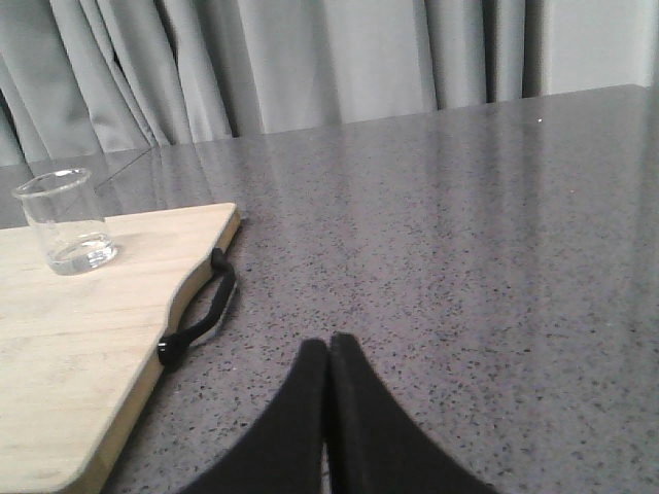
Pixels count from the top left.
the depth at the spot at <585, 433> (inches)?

7.4 in.

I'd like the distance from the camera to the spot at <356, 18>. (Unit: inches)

26.2 in.

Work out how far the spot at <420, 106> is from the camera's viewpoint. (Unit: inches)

27.4 in.

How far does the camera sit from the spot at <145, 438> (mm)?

217 mm.

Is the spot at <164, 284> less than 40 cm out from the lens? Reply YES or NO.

YES.

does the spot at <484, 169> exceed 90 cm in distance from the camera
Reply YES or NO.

NO.

